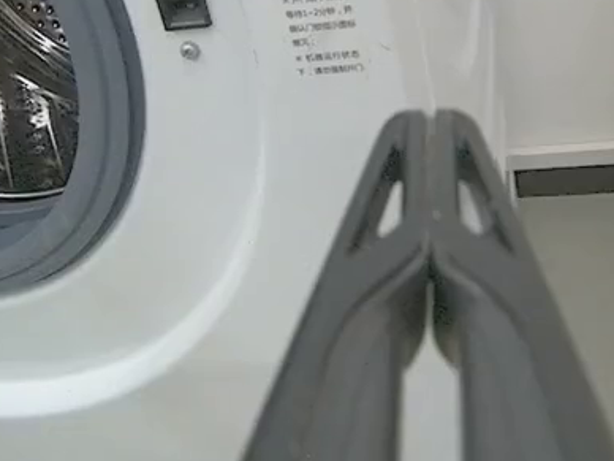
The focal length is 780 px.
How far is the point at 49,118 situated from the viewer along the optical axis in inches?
29.78

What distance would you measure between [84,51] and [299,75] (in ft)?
0.36

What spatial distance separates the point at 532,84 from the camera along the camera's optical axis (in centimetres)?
85.7

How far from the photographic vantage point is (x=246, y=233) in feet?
1.36

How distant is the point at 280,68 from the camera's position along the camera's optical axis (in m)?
0.34

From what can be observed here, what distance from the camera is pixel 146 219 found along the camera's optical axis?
44.1 cm

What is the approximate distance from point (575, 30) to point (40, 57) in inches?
21.47

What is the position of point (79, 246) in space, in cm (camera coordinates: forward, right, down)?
(46.3, -12.5, 0.7)

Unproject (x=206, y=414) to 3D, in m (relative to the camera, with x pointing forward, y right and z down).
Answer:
(0.495, -0.057, 0.106)

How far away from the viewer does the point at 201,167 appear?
409 millimetres

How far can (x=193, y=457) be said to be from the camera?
20.69 inches

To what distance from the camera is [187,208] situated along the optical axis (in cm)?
42.8

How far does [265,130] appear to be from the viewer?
35.9 cm

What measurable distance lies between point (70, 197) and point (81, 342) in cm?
11.9

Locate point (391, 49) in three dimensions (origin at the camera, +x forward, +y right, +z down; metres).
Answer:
(0.319, 0.035, -0.075)
